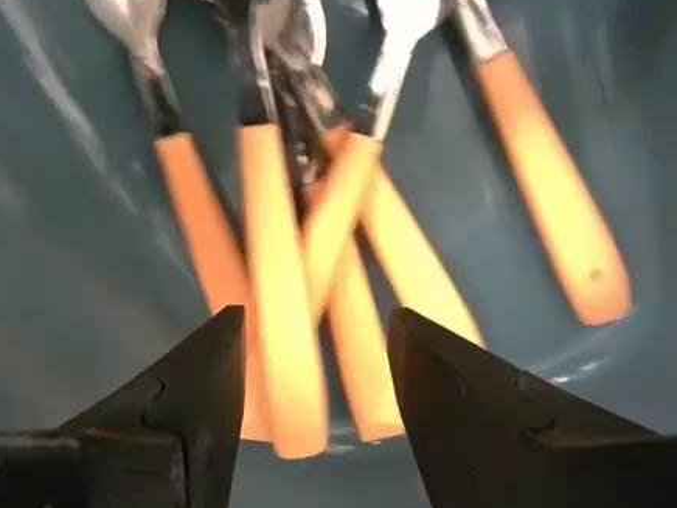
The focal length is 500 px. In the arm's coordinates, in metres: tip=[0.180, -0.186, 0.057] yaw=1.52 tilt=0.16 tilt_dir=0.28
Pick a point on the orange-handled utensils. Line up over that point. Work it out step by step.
Orange-handled utensils: pixel (284, 266)
Going straight down, the gripper lands at: (302, 246)
Error right in the image ≈ -0.005 m
Error up in the image ≈ -0.004 m
Image right, in the arm's axes = (cos(yaw), sin(yaw)) = (cos(1.52), sin(1.52)) = (0.051, 0.999)
Image up, in the arm's axes = (-sin(yaw), cos(yaw)) = (-0.999, 0.051)
Move = error right × image right + error up × image up = -0.005 × (0.051, 0.999) + (-0.004) × (-0.999, 0.051) = (0.004, -0.005) m
Target = tip + move = (0.180, -0.186) + (0.004, -0.005) = (0.184, -0.191) m
Distance to move = √(0.004² + (-0.005)²) = 0.006 m
Already lined up (within 0.02 m)? 0.006 < 0.02, so yes
